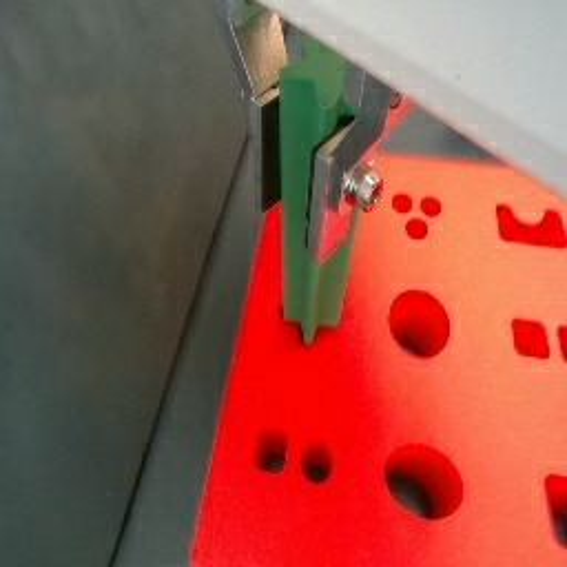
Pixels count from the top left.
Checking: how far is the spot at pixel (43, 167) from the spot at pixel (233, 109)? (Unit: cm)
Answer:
19.1 cm
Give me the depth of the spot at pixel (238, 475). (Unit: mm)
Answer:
182 mm
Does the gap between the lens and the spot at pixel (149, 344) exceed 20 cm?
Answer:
yes
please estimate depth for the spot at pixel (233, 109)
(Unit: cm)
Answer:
36.1 cm
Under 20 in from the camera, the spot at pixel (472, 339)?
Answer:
yes
